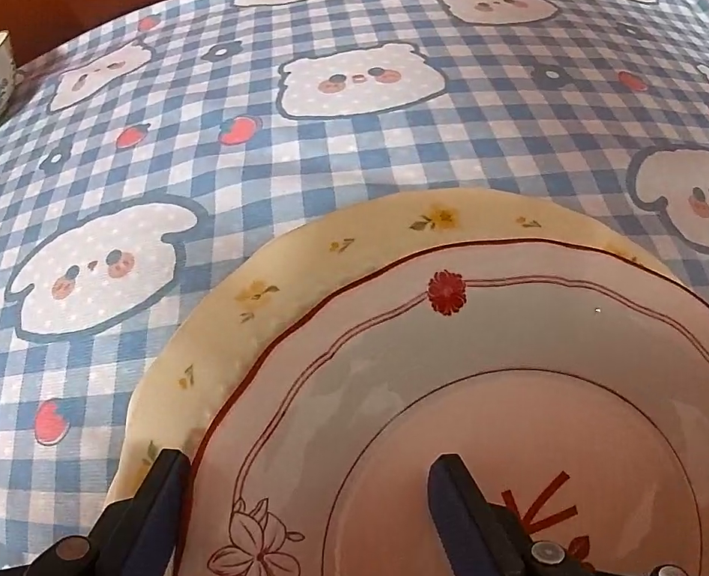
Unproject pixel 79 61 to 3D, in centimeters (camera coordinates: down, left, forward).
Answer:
(-22.9, 25.4, 34.7)

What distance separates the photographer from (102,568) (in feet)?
0.198

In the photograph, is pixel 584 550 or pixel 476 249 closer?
pixel 584 550

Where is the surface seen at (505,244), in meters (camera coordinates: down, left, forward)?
(-0.014, -0.047, 0.137)

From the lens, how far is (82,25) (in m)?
0.368

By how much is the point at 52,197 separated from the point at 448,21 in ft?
0.988

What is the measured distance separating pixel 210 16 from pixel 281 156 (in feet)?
0.737

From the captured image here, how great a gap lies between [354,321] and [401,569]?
6.9 cm

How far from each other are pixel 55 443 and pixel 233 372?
112mm

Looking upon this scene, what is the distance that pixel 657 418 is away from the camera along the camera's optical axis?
11.3 centimetres

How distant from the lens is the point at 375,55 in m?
0.278

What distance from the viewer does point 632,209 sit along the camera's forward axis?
0.198 m

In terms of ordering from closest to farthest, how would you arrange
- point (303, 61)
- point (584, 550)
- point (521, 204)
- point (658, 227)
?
point (584, 550) → point (521, 204) → point (658, 227) → point (303, 61)

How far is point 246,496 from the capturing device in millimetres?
104

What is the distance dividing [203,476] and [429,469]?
6.1cm

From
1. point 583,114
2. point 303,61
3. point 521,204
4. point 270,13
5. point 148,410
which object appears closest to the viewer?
point 148,410

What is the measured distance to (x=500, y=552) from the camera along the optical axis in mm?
72

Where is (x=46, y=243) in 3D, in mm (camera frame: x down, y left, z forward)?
(-31, 175, 222)

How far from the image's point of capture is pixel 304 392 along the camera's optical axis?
0.395 feet

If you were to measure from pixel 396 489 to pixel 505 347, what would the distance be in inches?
2.04

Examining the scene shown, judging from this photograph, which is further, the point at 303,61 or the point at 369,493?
the point at 303,61

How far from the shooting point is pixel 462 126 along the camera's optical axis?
0.766 feet
